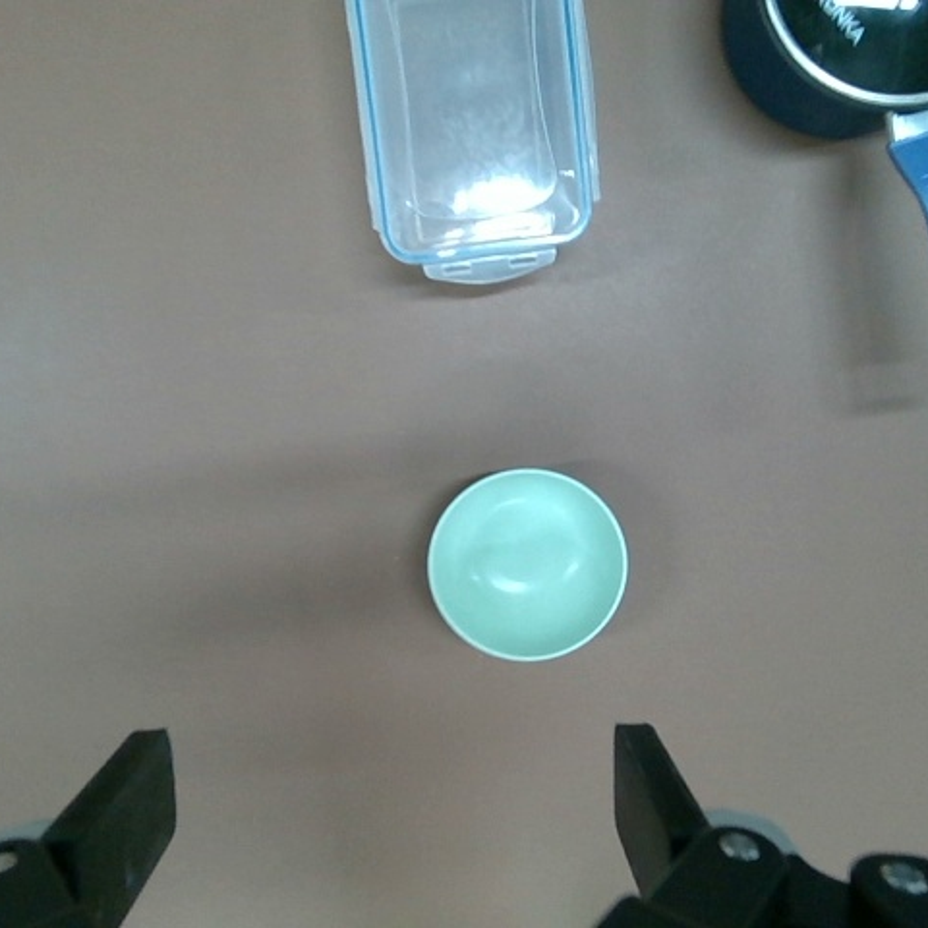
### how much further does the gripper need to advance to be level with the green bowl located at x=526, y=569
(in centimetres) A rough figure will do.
38

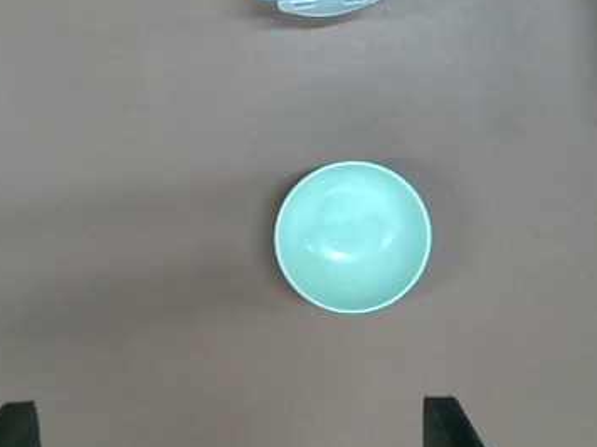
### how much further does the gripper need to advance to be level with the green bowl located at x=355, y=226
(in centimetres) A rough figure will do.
44

